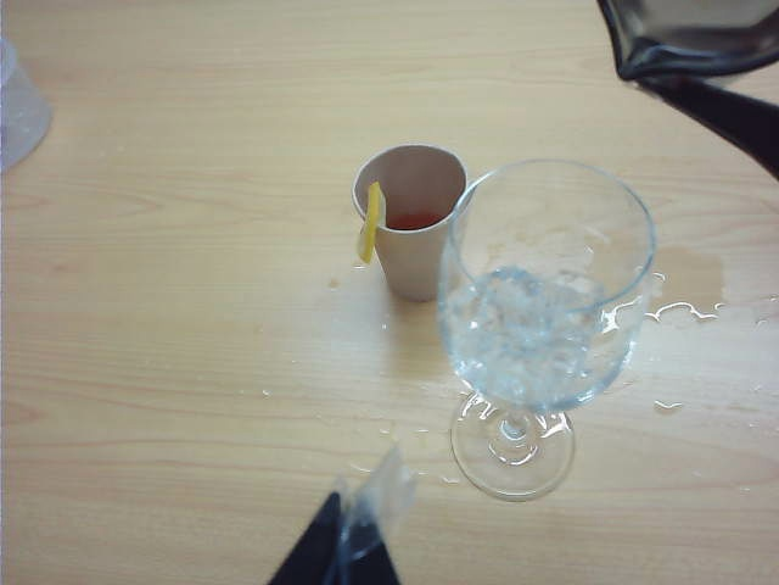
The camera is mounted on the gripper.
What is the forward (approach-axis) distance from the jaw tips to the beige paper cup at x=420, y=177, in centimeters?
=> 30.5 cm
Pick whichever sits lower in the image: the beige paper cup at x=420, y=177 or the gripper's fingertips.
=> the gripper's fingertips
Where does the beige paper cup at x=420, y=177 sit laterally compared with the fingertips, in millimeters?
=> 20 mm right
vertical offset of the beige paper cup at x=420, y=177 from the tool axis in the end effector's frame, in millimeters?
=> 34 mm down
